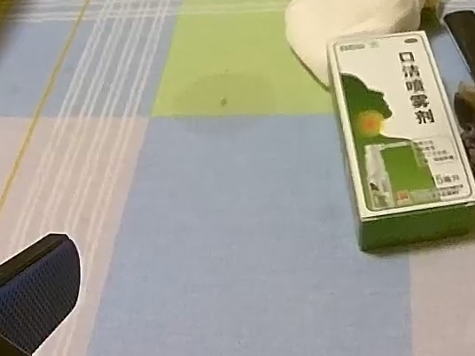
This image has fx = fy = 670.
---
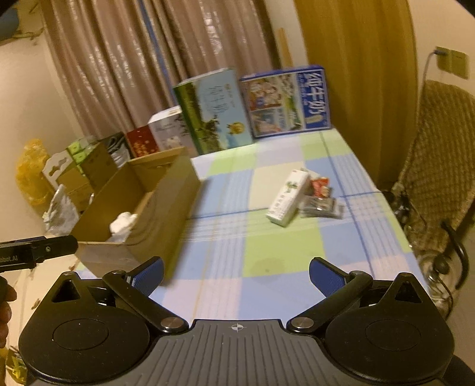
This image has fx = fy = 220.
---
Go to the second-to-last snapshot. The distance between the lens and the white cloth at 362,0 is 15.3 inches.
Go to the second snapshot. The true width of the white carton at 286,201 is 1.8 inches.
